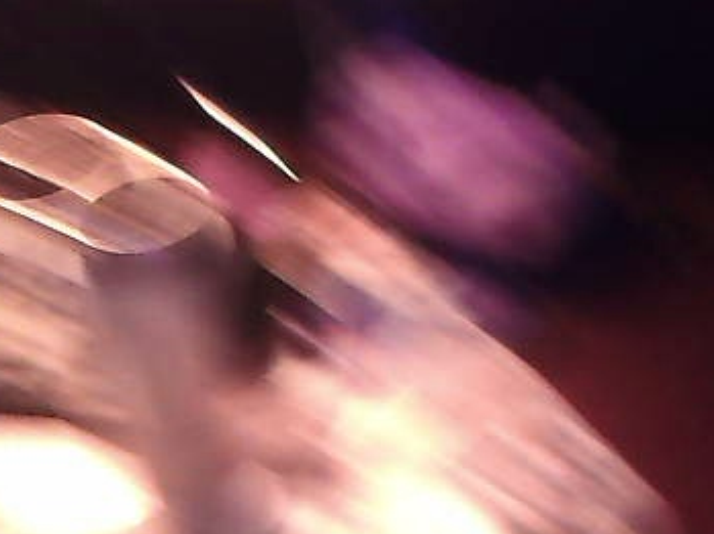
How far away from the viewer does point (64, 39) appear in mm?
764

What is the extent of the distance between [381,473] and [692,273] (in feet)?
0.948

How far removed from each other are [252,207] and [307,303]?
0.102 metres

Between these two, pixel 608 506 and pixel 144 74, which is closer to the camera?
pixel 608 506

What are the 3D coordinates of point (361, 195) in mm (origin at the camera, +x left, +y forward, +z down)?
(-3, 639, -48)

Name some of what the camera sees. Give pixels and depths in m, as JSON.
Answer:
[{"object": "pale translucent box", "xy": [412, 524], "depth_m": 0.385}]

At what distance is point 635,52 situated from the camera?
0.699 meters

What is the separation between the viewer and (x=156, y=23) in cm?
75.3

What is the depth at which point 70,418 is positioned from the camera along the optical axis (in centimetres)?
53.6

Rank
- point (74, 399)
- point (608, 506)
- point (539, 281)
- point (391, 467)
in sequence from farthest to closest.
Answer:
point (539, 281)
point (74, 399)
point (391, 467)
point (608, 506)

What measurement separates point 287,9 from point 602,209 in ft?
0.965

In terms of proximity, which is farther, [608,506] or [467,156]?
[467,156]

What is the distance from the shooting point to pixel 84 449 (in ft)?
1.717

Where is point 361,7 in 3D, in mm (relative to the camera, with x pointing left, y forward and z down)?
(-4, 721, -195)

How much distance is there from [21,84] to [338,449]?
45.8 centimetres

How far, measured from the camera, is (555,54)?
714 millimetres

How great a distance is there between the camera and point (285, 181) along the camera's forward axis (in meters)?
0.666

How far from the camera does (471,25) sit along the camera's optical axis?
72.9 cm
